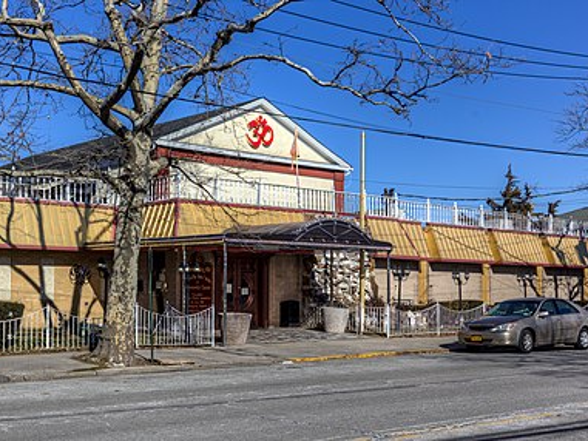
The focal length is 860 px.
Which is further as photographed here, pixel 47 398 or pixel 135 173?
pixel 135 173

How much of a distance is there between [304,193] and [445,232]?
7188mm

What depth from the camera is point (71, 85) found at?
1789 cm

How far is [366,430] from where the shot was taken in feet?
33.1

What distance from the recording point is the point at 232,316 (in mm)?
22374

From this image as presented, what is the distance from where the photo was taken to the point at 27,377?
638 inches

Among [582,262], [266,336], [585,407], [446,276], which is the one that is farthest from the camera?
[582,262]

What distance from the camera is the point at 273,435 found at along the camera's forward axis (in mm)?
9740

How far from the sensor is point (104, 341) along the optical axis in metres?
18.1

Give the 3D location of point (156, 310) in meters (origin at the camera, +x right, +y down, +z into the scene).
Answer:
(-4.39, 2.89, 27.45)

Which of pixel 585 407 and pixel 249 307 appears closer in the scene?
pixel 585 407

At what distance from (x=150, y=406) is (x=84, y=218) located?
15294 mm

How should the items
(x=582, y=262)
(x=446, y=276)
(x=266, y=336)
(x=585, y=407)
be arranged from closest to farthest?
1. (x=585, y=407)
2. (x=266, y=336)
3. (x=446, y=276)
4. (x=582, y=262)

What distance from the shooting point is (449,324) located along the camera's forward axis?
2942cm

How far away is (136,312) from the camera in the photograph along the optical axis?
20.8 m

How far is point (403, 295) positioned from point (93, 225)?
11772 millimetres

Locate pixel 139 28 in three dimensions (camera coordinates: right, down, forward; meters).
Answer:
(-3.06, -3.81, 17.01)

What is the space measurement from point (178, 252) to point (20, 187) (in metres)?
5.06

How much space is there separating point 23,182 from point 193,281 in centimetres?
607

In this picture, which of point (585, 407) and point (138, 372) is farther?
point (138, 372)

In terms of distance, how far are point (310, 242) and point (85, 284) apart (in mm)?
7778

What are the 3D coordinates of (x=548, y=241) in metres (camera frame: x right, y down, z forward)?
(11.31, 0.93, 38.57)

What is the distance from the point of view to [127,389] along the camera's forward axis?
14.5 meters
